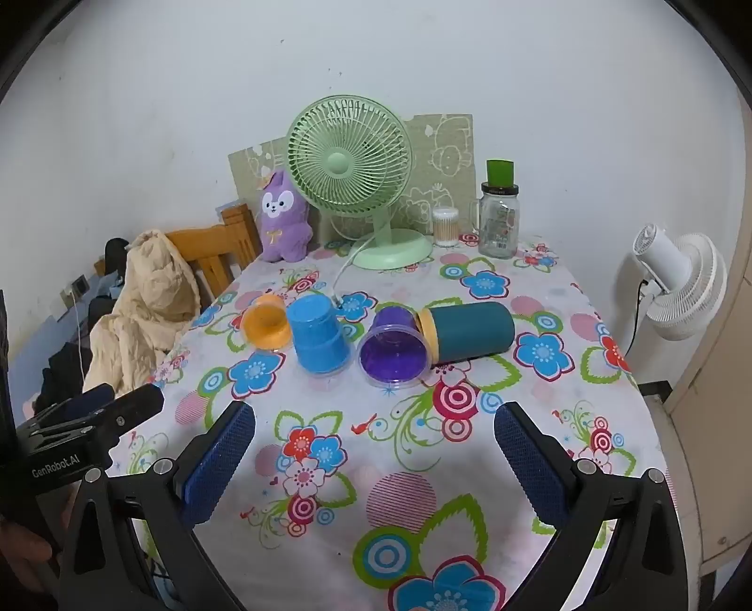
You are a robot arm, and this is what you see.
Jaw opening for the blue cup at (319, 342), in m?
0.059m.

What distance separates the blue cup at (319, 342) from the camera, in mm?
316mm.

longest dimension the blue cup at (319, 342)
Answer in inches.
3.7in.

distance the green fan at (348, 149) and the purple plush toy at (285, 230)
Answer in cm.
27.9cm.

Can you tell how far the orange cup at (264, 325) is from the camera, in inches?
16.7in.

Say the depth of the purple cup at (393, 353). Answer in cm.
32.4cm.

